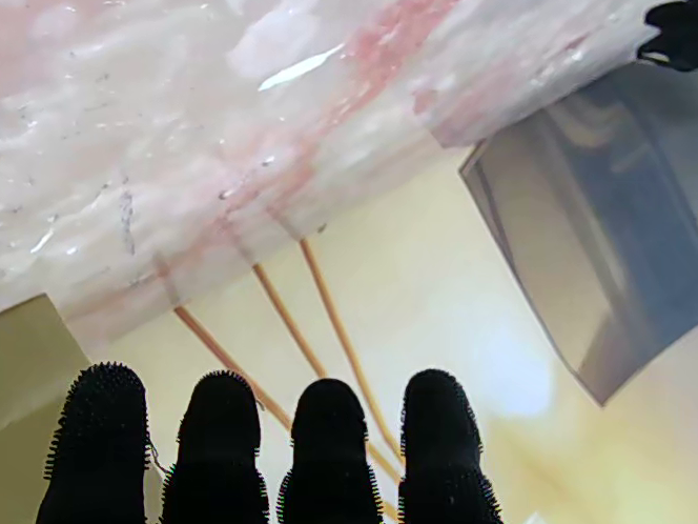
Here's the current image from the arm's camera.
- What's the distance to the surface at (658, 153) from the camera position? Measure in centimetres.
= 89.8
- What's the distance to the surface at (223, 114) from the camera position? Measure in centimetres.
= 25.7
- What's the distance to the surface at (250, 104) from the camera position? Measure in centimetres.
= 26.5
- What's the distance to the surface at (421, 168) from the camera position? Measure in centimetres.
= 71.7
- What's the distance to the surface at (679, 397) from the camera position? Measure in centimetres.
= 81.5
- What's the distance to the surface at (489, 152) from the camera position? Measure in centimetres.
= 78.5
